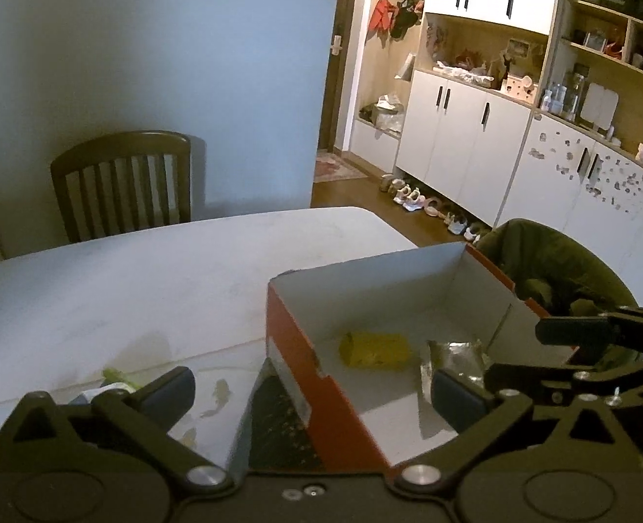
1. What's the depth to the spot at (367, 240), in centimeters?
The depth is 64.6 centimeters.
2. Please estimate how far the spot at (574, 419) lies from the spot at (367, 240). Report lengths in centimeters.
I get 58.3 centimeters.
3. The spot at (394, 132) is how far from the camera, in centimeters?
The depth is 272.0 centimeters.
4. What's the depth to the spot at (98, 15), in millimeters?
Maybe 753 millimeters.
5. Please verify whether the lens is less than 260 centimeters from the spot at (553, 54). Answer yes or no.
yes
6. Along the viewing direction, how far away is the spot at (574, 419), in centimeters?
I'd say 6.8 centimeters.
